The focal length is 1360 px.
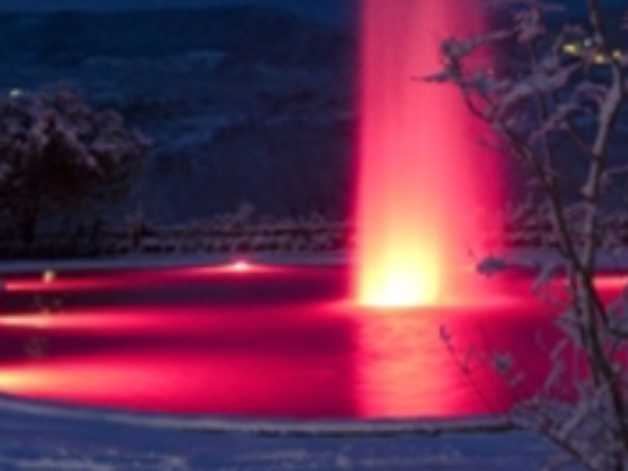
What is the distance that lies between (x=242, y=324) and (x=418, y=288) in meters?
4.87

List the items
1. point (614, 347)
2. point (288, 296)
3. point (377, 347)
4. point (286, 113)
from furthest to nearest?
point (286, 113)
point (288, 296)
point (377, 347)
point (614, 347)

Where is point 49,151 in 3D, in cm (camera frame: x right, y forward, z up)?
(-537, 2758, 171)

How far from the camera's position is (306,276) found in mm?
23086

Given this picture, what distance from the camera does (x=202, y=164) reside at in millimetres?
56529

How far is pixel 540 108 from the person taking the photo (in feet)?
15.5

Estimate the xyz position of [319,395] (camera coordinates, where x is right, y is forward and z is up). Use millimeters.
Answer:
(36, 9422, -1100)

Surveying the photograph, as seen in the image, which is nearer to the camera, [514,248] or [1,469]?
[1,469]

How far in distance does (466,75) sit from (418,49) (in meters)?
17.2

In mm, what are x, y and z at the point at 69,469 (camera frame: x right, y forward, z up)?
(-1105, 6229, -1057)

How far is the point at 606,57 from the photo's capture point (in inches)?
189

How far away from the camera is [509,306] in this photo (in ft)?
53.4

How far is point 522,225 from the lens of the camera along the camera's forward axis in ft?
97.4

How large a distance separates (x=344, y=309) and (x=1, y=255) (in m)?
13.4

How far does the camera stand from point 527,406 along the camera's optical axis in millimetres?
5040

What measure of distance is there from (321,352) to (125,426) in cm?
467

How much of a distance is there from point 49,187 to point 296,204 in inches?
910

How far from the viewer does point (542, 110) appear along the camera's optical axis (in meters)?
4.66

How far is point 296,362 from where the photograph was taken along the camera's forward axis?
37.1ft

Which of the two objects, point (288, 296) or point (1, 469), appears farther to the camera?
point (288, 296)

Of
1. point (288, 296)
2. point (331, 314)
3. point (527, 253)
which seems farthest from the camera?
point (527, 253)

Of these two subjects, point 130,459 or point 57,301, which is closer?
point 130,459

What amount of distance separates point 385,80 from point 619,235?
9.02 m
